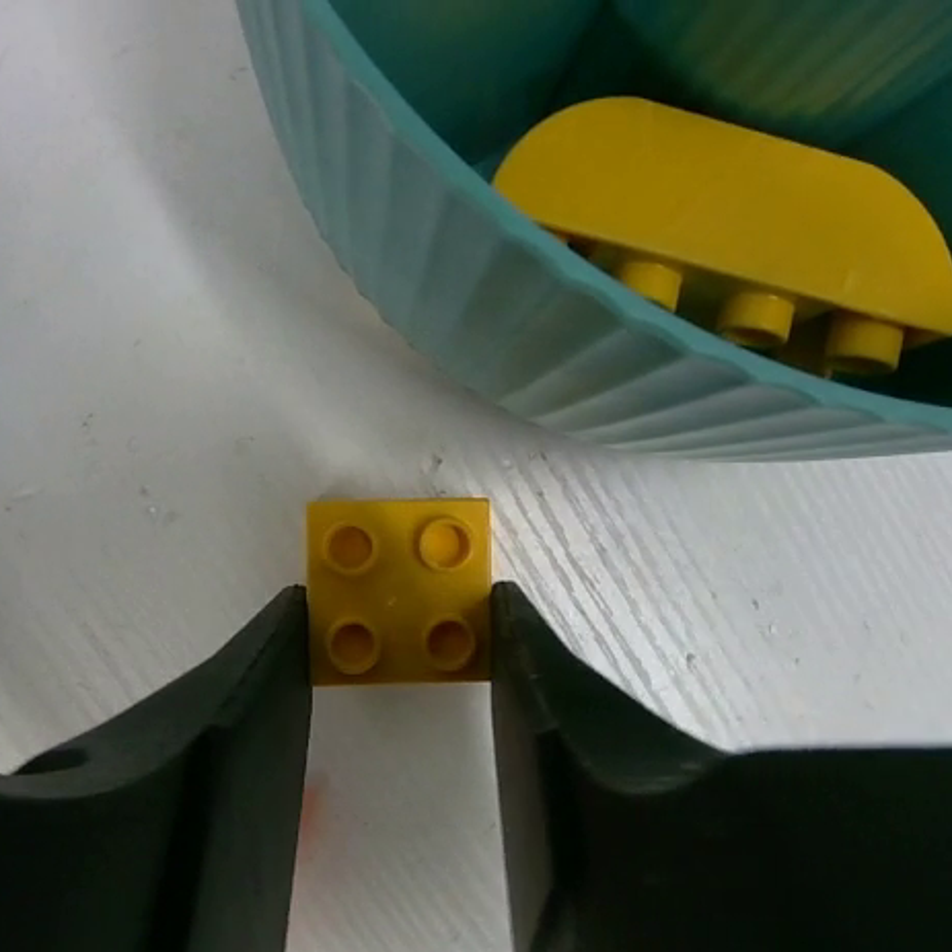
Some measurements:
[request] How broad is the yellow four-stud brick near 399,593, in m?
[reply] Approximately 0.030m.
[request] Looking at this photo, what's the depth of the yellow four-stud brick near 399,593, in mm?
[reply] It's roughly 135mm from the lens.
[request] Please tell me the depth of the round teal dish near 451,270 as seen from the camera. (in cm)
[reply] It's roughly 8.1cm from the lens.
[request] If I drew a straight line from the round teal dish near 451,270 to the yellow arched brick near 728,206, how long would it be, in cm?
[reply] About 4.2cm apart.
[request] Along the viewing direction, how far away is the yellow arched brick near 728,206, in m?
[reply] I'd estimate 0.100m.
